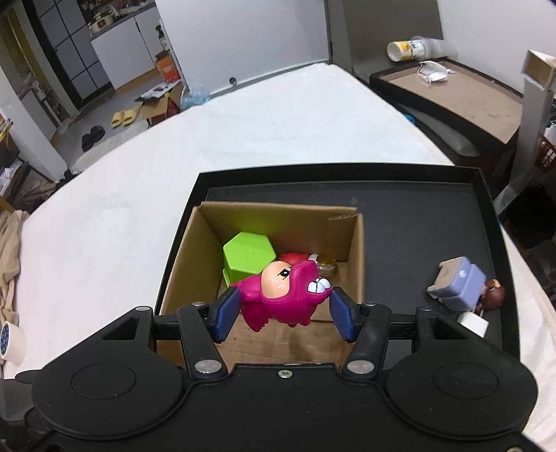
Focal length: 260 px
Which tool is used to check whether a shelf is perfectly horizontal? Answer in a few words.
A spirit level
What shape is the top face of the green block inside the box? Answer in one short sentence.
It is roughly a hexagon.
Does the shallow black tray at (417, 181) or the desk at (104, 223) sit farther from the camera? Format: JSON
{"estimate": "desk"}
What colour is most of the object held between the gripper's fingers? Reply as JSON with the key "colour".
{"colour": "magenta"}
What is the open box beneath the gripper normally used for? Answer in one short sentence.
It is normally used for holding or storing things.
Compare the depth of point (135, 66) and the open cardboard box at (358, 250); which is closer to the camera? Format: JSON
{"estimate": "open cardboard box at (358, 250)"}
